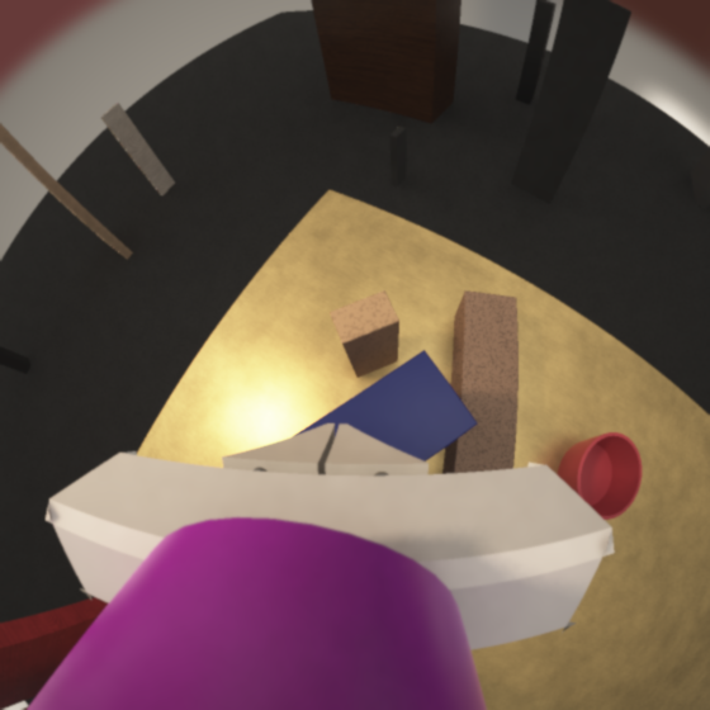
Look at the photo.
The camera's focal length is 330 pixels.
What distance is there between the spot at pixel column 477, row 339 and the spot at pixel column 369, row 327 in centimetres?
12.7 centimeters.
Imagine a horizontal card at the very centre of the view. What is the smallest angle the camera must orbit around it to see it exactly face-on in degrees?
18 deg.
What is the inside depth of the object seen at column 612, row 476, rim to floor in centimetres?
5.7 centimeters.
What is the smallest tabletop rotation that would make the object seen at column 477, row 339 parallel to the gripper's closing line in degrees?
83 deg.
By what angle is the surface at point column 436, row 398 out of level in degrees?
0 deg.
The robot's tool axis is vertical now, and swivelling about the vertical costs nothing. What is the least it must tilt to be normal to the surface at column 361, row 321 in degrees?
0 deg.
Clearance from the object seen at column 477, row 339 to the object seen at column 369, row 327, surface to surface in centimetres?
7.0 centimeters.
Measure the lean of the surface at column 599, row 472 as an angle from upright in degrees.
90 deg.
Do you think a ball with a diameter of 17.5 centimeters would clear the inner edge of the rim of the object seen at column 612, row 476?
No.
